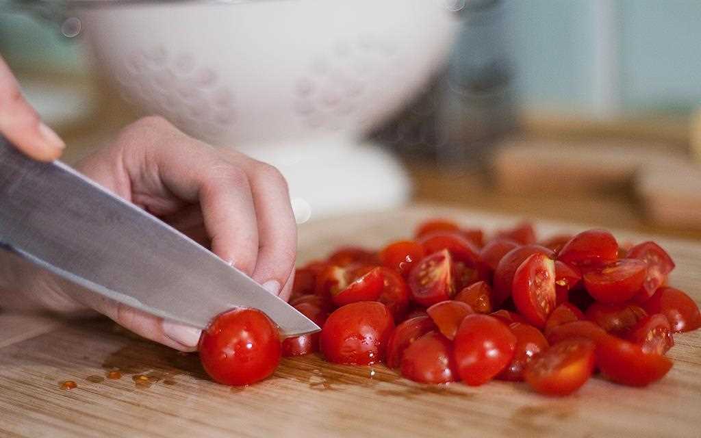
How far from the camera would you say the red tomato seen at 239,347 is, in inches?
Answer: Around 18.5 in.
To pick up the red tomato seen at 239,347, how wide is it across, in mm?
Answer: Around 28 mm.
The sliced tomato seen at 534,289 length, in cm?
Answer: Around 2.5 cm.
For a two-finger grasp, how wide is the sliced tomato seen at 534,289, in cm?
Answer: Around 1.5 cm.
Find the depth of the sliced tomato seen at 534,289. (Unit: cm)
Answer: Around 48.0 cm.
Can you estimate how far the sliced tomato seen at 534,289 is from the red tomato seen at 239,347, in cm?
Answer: Around 10.3 cm.
